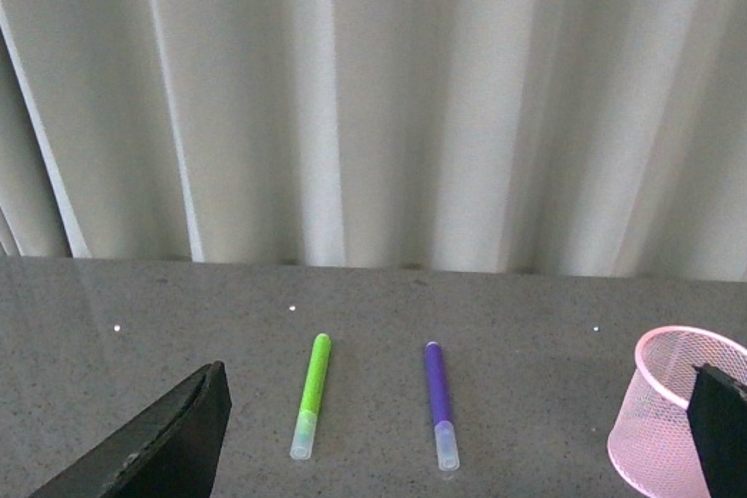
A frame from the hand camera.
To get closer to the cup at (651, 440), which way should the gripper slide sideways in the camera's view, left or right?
right
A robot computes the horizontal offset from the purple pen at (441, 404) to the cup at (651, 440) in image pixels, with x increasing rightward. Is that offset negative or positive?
positive
